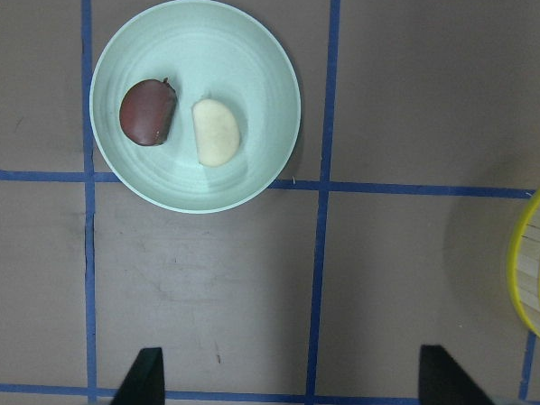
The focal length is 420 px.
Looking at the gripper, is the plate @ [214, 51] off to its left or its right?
left
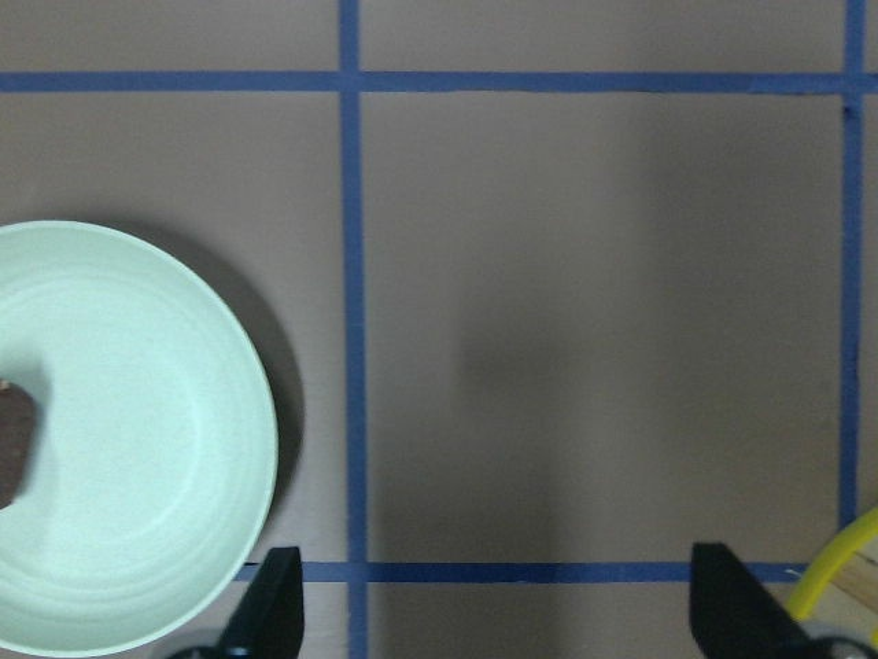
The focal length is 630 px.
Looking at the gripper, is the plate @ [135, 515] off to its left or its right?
left
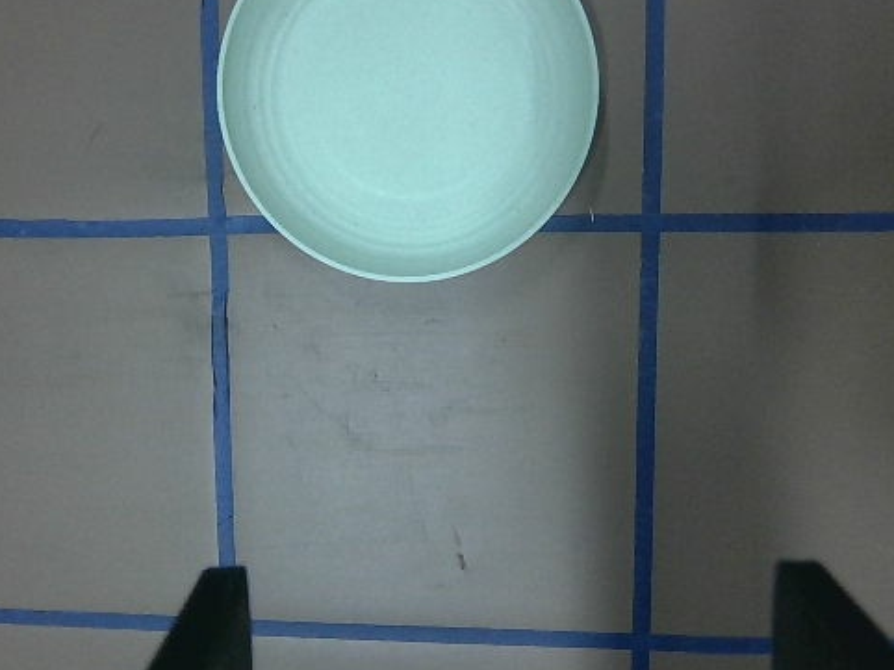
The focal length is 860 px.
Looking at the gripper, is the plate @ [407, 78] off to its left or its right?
left
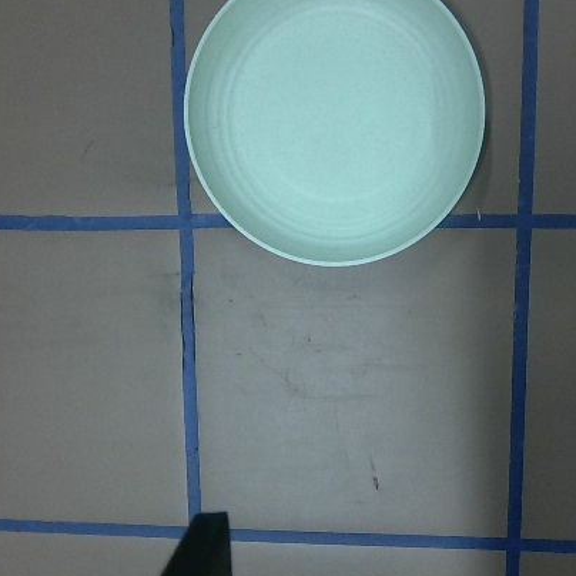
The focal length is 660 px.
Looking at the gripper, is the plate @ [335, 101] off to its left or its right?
left
